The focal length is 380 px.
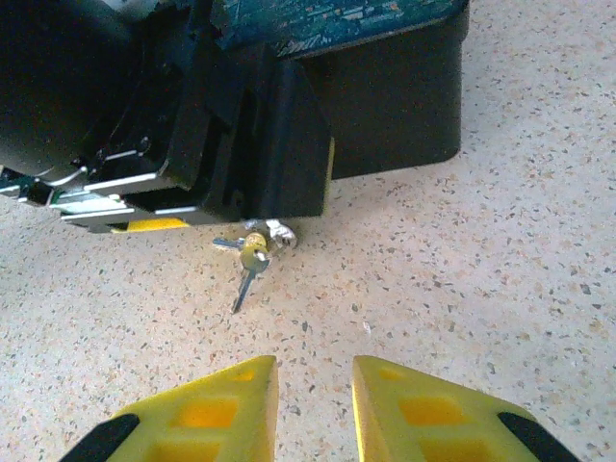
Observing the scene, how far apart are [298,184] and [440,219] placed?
9.7 cm

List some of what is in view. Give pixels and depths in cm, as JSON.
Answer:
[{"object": "dark box", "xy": [385, 106], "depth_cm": 16.2}, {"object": "table", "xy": [462, 269], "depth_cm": 17.6}]

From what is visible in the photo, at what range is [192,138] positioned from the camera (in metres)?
0.09

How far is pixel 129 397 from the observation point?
20.1cm

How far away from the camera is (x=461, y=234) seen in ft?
0.61

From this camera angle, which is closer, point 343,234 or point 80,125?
point 80,125

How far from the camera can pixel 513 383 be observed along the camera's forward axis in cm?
14.8

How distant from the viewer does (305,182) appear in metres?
0.13

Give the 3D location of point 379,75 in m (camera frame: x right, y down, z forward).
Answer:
(0.027, -0.062, 0.146)

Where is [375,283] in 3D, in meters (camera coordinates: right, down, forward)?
(0.033, 0.024, 0.187)

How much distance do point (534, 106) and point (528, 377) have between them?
14.7cm

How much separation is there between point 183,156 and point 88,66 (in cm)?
3.3

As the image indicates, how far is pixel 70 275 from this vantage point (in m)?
0.26

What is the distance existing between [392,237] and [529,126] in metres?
0.10

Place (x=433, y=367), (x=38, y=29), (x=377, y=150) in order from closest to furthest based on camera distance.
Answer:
(x=38, y=29)
(x=433, y=367)
(x=377, y=150)

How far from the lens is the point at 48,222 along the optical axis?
0.998 feet

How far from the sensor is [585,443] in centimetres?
13.2

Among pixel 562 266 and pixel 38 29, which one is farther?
pixel 562 266
